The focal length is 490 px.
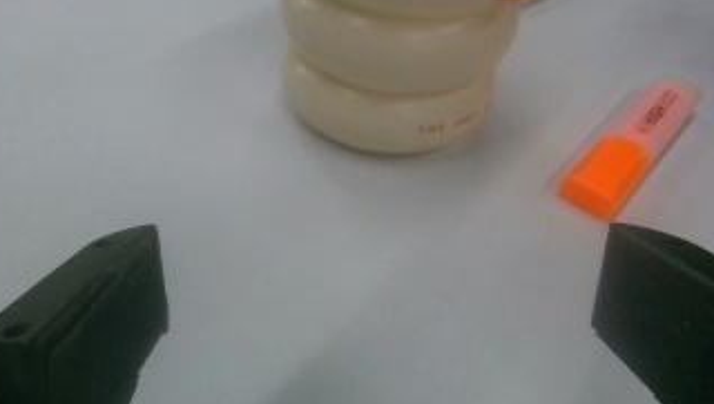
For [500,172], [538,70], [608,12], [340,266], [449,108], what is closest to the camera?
[340,266]

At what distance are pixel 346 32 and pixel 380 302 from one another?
99mm

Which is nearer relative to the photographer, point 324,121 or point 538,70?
point 324,121

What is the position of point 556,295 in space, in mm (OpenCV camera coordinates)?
(74, 35, 183)

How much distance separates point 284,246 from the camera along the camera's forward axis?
18.5 cm

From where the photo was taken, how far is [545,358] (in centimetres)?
16.5

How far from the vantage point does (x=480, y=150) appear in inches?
9.20

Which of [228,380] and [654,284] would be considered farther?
[228,380]

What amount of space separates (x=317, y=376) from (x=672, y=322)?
0.104 meters

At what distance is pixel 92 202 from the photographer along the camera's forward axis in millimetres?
188

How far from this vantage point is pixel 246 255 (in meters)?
0.180

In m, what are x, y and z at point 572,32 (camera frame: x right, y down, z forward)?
(0.139, -0.110, 0.324)

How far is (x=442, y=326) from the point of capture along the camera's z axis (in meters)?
0.169

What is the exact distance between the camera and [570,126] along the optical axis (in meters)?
0.254

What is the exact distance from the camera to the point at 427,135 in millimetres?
207

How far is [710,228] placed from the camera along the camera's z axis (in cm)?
21.4

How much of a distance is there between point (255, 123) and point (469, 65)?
0.101 metres

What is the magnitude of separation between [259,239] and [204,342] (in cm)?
4.5

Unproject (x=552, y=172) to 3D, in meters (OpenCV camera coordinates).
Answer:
(0.090, -0.013, 0.228)

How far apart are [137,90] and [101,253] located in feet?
0.614

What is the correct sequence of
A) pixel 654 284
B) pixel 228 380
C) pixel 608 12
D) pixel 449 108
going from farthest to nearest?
pixel 608 12, pixel 449 108, pixel 228 380, pixel 654 284

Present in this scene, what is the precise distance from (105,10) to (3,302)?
204mm

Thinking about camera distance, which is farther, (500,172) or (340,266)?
(500,172)
